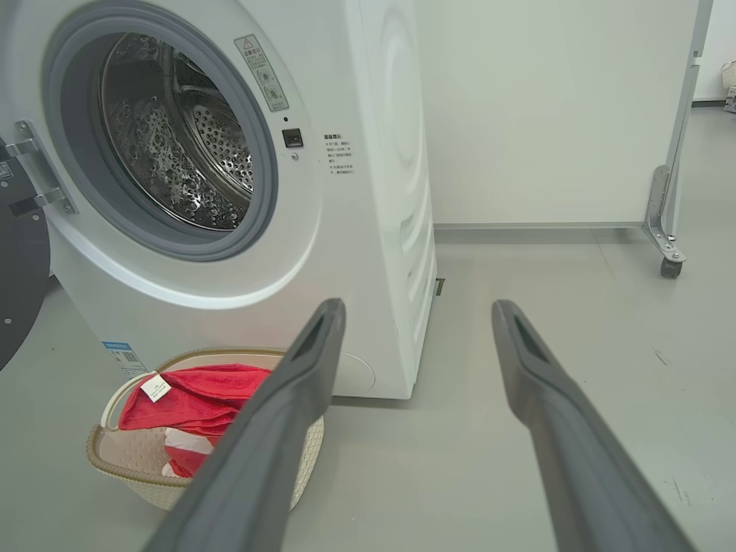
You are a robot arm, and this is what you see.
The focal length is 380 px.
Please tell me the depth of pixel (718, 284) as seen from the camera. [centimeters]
Close to 78.8 cm.
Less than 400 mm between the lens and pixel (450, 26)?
No.
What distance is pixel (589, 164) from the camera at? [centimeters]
Around 91.9 cm.
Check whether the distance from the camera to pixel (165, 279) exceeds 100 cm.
No.
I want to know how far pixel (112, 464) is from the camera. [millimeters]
Roughly 492 mm.
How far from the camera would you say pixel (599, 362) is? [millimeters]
655 mm from the camera.
